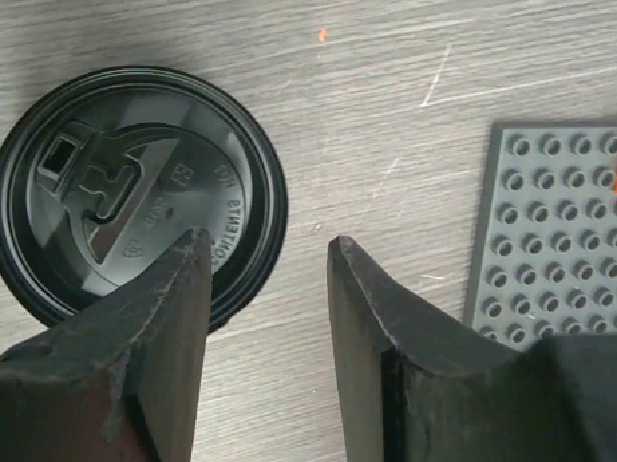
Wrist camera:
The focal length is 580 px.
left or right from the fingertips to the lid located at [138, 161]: Left.
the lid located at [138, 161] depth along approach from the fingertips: 3.3cm.
